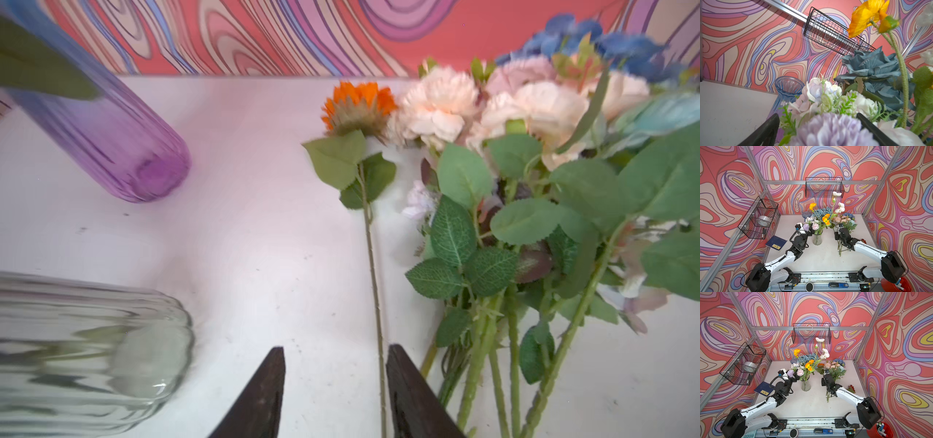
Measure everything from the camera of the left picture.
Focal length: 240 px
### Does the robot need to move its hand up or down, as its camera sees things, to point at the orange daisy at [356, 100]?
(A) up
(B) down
A

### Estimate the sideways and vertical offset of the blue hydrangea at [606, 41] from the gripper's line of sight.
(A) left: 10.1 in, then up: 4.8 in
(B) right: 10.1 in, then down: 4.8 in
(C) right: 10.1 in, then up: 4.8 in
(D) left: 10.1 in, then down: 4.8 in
C

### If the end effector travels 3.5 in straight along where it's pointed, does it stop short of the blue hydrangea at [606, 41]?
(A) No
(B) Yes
B

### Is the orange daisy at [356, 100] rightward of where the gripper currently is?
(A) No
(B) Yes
B

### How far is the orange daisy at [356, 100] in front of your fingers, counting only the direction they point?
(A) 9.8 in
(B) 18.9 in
A

